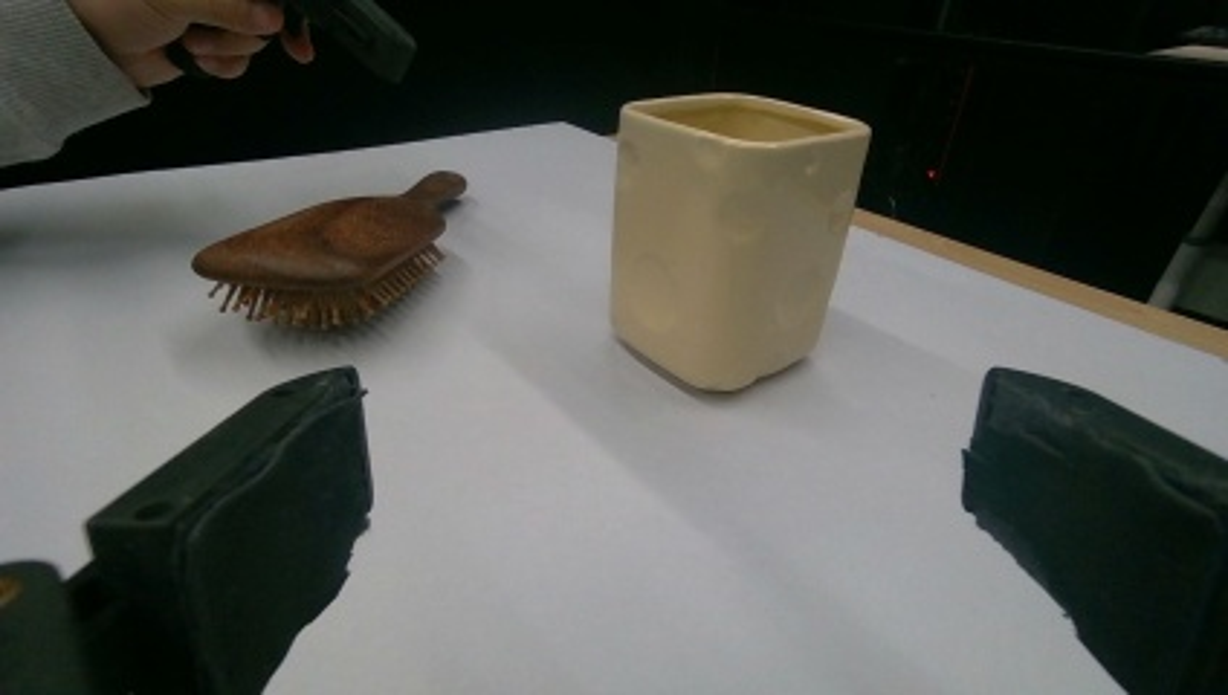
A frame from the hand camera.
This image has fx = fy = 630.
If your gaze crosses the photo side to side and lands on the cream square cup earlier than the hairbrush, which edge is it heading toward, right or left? Left
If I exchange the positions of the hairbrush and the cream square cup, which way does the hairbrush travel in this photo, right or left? Right
